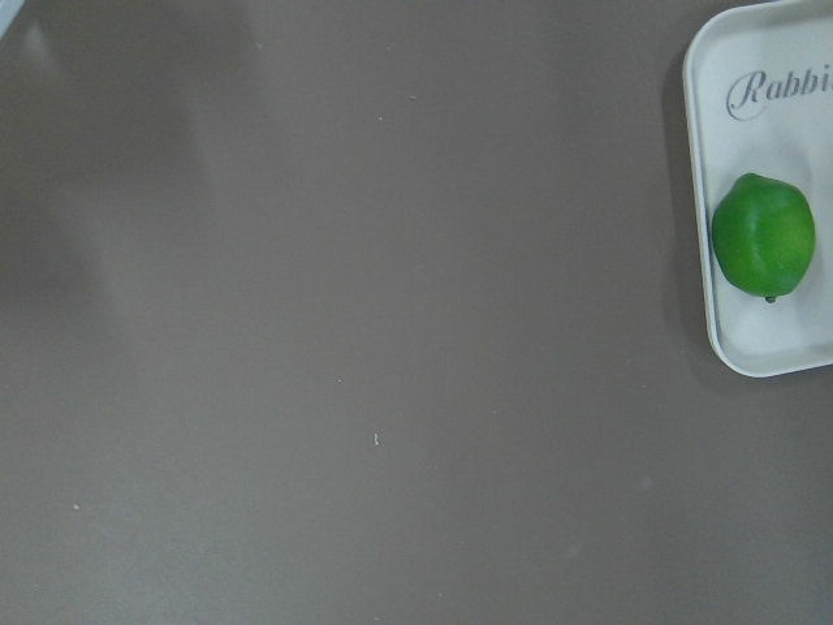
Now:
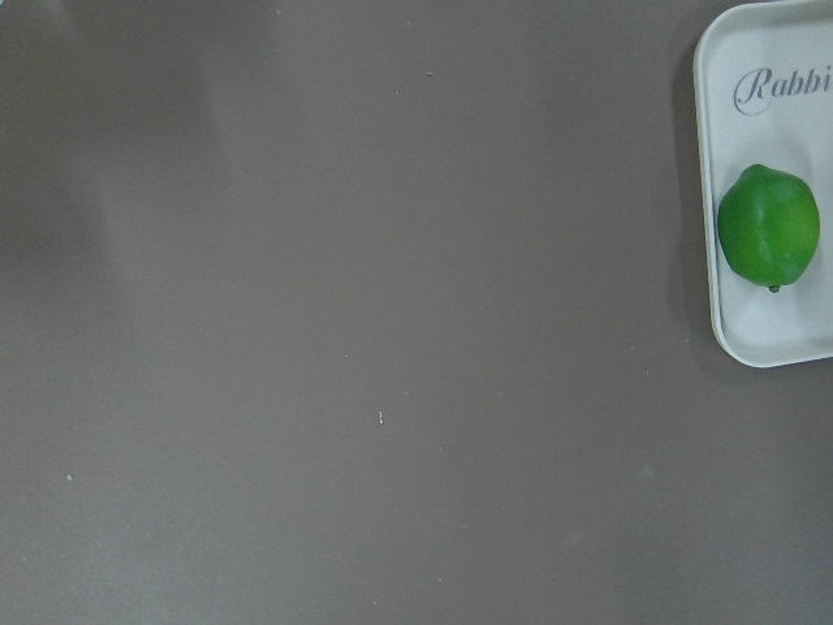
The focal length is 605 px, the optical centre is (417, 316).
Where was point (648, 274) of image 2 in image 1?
[642, 286]
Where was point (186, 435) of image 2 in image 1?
[186, 462]
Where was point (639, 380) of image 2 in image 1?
[636, 394]
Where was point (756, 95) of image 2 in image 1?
[750, 99]
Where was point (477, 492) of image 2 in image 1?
[475, 509]
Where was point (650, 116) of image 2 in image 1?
[639, 127]
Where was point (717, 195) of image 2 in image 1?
[711, 205]
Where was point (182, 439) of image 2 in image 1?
[182, 466]
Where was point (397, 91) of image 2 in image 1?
[379, 114]
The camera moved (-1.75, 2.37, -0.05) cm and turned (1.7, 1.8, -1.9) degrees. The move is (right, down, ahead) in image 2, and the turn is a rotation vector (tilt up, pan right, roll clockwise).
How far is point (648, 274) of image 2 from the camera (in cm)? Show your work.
Same point in image 1: (642, 286)
Lens distortion: small
With the camera's turn undone = (642, 286) rotated by (-1.7, -1.8, 1.9) degrees = (621, 311)
Shift in y = 311 - 274 = 37 px
Pixels from centre = 311 - 316 = -5 px
Depth = (focal length * move down - pixels from centre * move ahead) / shift = (605 * 2.37 - (-5) * (-0.05)) / 37 = (1433.85 - 0.25) / 37 = 1433.6 / 37 = 38.7 cm
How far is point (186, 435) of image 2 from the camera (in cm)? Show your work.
Same point in image 1: (186, 462)
Lens distortion: small
With the camera's turn undone = (186, 462) rotated by (-1.7, -1.8, 1.9) degrees = (157, 475)
Shift in y = 475 - 435 = 40 px
Pixels from centre = 475 - 316 = 159 px
Depth = (focal length * move down - pixels from centre * move ahead) / shift = (605 * 2.37 - 159 * (-0.05)) / 40 = (1433.85 - (-7.95)) / 40 = 1441.8 / 40 = 36.0 cm
